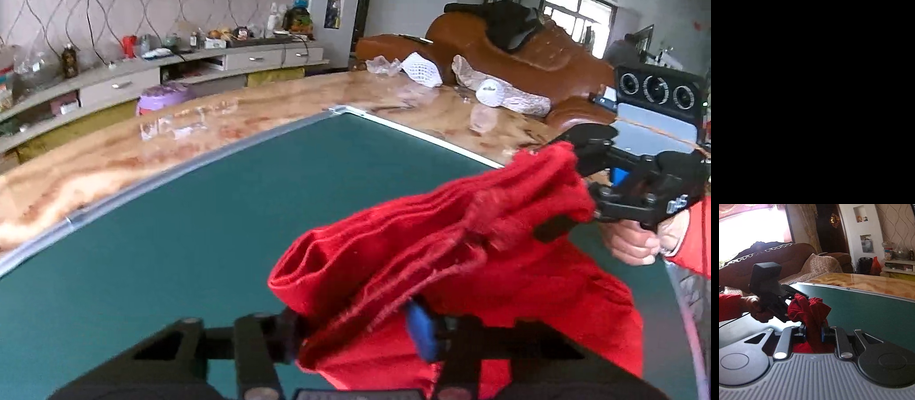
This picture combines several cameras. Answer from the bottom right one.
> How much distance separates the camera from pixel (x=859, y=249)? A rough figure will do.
2.00 m
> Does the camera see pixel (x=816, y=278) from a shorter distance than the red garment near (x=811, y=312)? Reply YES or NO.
NO
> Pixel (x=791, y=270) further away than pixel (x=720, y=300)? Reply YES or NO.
YES
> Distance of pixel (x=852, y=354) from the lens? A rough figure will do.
0.06 m
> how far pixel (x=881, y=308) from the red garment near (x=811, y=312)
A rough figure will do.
0.29 m
